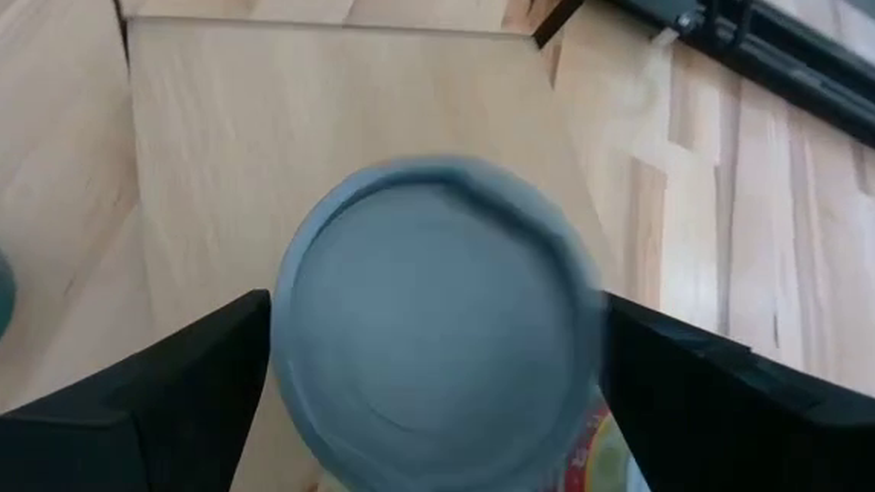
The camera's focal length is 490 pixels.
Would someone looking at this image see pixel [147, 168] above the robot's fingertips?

yes

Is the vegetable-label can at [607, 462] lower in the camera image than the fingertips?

yes

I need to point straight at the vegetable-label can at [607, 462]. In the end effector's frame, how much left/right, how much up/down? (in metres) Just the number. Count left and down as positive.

[-0.053, 0.058]

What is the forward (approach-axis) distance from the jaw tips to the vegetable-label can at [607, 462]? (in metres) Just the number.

0.011

